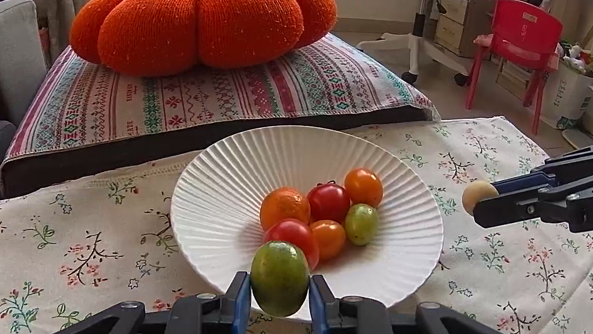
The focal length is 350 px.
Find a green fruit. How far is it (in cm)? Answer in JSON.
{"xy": [280, 275], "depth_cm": 14.4}
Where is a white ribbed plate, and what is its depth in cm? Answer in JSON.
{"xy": [219, 192], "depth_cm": 29.0}
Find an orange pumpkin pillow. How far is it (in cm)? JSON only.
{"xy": [219, 15], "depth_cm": 32.1}
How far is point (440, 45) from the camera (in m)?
1.949
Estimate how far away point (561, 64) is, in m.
1.052
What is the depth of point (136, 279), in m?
0.250
